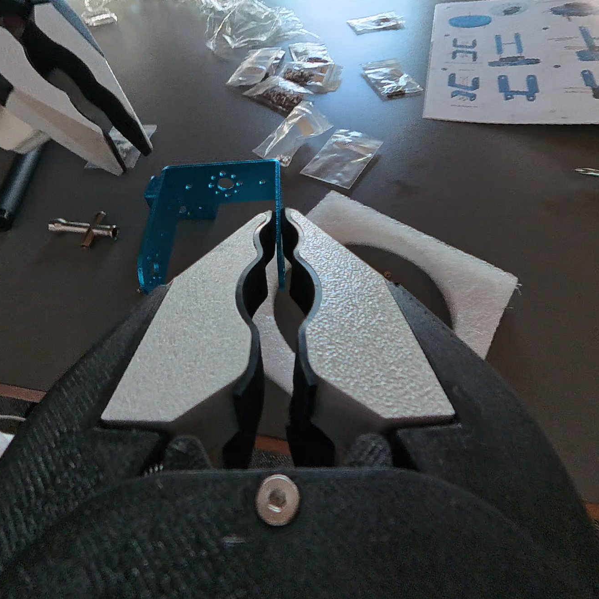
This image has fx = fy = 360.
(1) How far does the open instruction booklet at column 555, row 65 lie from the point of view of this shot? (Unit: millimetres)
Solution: approximately 322 mm
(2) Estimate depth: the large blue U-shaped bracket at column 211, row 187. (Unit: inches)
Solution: approximately 6.9 in
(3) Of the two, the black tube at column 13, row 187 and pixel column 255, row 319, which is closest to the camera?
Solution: pixel column 255, row 319
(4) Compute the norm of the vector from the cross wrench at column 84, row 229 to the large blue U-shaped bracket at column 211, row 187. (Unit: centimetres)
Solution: approximately 11.2 cm
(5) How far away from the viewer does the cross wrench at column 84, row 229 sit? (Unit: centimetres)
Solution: approximately 22.9 cm
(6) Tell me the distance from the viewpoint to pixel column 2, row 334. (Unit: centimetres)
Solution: approximately 19.9 cm
